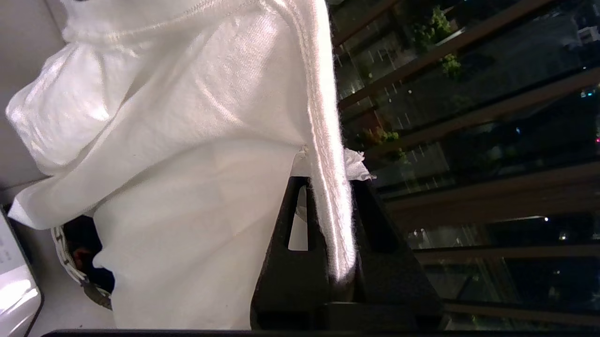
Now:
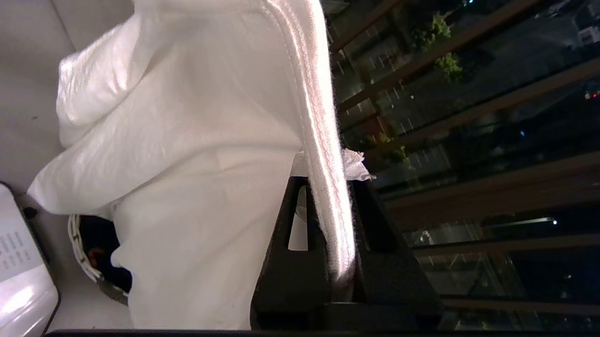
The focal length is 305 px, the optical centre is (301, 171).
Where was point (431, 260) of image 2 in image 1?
[427, 264]
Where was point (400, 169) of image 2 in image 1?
[397, 167]
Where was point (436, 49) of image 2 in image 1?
[439, 49]
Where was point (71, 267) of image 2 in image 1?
[55, 267]
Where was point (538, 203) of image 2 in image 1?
[538, 210]
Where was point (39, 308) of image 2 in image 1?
[21, 309]
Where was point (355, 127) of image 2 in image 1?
[351, 121]
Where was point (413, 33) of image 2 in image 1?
[412, 27]
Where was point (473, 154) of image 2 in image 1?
[473, 157]
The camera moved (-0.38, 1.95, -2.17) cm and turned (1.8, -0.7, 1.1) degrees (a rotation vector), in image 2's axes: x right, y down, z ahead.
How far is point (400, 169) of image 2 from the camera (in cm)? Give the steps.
Match in image 1: (397, 167)
Lens distortion: small
Without the rotation = (397, 167) rotated by (-1.8, 0.7, -1.1) degrees = (401, 175)
Parallax in y = 175 - 169 = 6 px, too small to triangulate
Depth by eye: about 71.3 cm
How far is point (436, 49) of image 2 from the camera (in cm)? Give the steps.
Match in image 1: (439, 49)
Lens distortion: small
Without the rotation = (439, 49) rotated by (-1.8, 0.7, -1.1) degrees = (440, 57)
Parallax in y = 57 - 49 = 8 px, too small to triangulate
Depth by eye: about 59.5 cm
